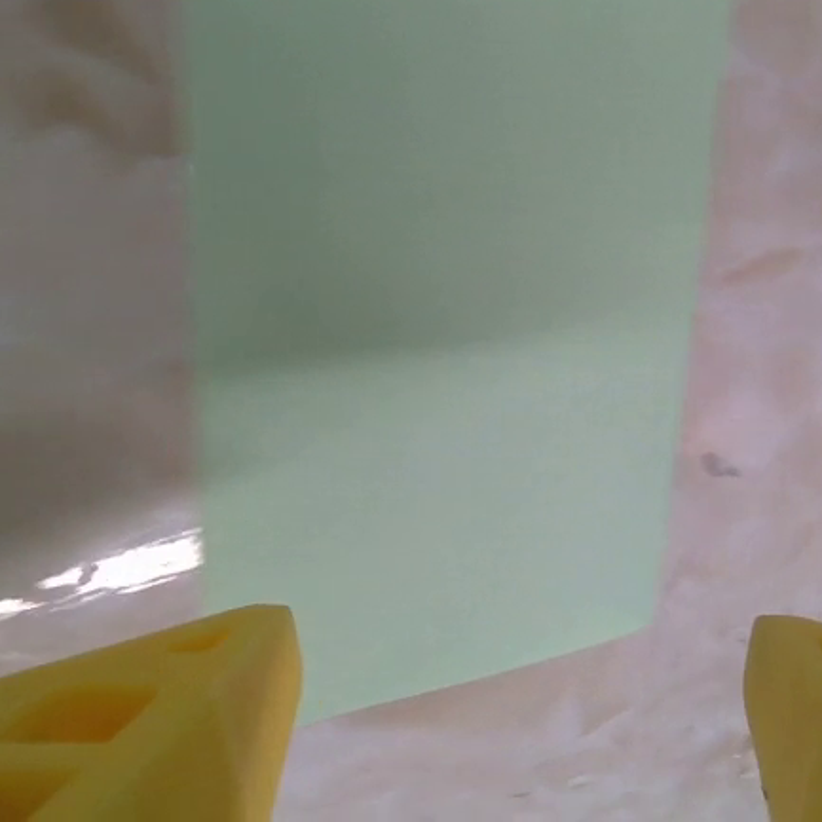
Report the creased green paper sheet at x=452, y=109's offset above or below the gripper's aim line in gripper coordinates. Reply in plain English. In the tool frame, the vertical correction needed to align with the creased green paper sheet at x=452, y=109 is 5.7 centimetres up.
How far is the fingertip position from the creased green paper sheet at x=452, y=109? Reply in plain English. Measured from the fingertips, the creased green paper sheet at x=452, y=109 is 8.2 centimetres away.
